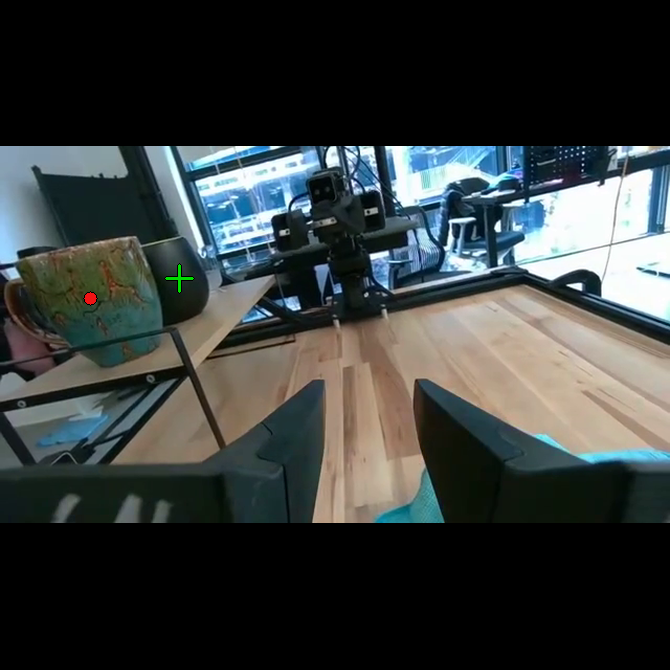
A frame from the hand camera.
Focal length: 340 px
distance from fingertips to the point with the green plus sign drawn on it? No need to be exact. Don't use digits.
forty centimetres
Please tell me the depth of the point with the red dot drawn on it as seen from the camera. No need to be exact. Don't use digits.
thirty centimetres
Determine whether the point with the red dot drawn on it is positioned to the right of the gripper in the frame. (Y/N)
N
